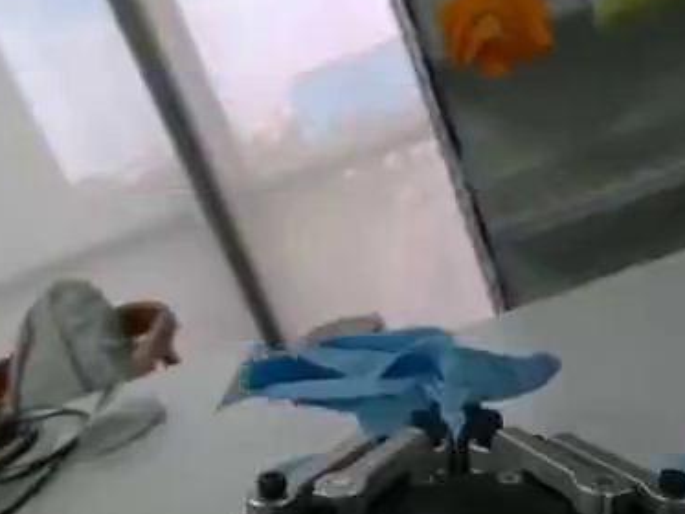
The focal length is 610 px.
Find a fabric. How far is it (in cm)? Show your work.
Position in the image: (74, 349)
Edge pixels: (18, 348), (124, 335)
Apparent size = √((124 - 18)² + (348 - 335)²) = 107 px
True size ≈ 25.8 cm
Depth = focal length · true size / apparent size = 610 · 25.8 / 107 = 147.1 cm
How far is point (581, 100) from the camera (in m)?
1.449
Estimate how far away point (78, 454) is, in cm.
68.5
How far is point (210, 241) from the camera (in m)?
1.805
